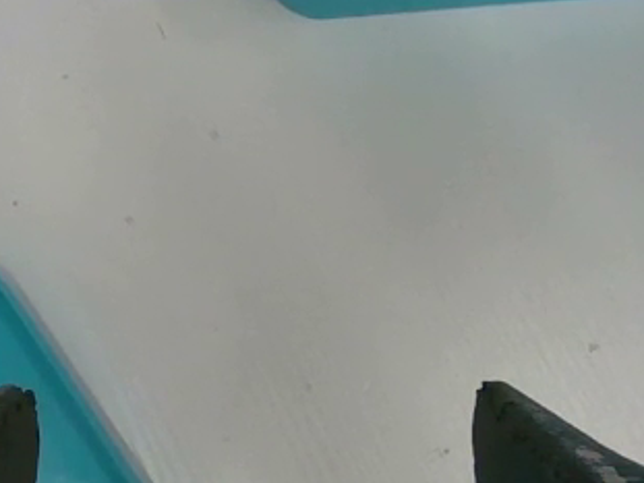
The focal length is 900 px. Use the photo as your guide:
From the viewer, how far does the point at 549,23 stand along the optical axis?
13.27 inches

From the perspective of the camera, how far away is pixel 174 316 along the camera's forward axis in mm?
314

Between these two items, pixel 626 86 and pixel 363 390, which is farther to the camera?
pixel 626 86

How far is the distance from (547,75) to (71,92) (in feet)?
0.568

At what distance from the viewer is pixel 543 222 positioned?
1.071 feet

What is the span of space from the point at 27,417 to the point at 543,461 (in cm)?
7.8

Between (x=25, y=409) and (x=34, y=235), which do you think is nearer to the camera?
(x=25, y=409)

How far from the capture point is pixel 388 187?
1.065 ft

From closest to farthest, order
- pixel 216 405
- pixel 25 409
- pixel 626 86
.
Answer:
pixel 25 409
pixel 216 405
pixel 626 86

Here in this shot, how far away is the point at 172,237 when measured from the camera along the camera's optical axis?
12.50 inches

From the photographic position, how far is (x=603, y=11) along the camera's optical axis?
339 mm

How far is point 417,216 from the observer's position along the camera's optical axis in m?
0.324

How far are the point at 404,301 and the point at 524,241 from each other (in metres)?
0.048

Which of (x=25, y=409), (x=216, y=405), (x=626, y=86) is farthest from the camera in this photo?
(x=626, y=86)

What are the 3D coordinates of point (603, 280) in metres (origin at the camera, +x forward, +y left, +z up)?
(0.325, -0.099, -0.014)

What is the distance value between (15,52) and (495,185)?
0.593 ft

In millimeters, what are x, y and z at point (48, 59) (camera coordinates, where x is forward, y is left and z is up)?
(324, 100, 66)

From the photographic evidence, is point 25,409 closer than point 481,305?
Yes

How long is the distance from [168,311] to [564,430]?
0.214 metres

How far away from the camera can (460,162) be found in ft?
1.075

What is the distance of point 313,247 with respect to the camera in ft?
1.050

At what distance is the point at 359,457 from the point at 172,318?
81 mm

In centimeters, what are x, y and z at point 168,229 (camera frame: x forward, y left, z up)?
(31.8, 5.5, 0.4)
